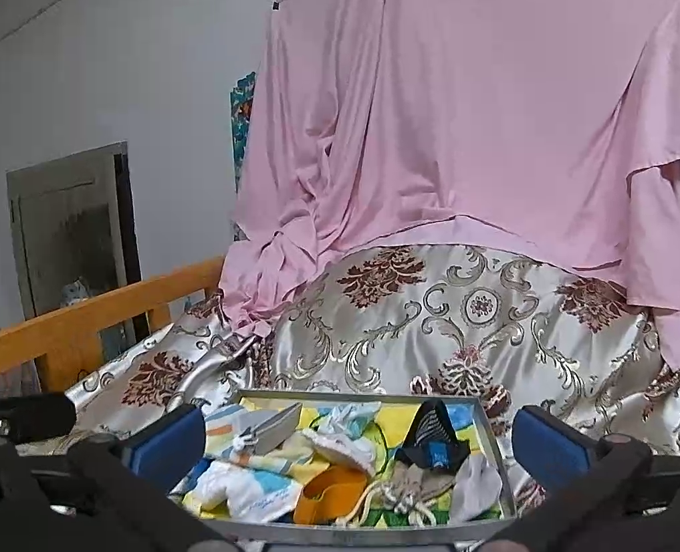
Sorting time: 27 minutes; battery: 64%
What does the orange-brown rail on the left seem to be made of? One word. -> wood
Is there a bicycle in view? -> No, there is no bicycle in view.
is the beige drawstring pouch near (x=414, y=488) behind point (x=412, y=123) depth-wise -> No.
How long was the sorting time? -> 27 minutes
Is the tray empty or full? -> full of cloth items
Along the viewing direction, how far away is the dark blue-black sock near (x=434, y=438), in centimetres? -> The depth is 55.5 centimeters.
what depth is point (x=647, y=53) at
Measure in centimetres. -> I'd say 78.2 centimeters.
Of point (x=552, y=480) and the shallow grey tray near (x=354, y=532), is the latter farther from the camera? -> Yes.
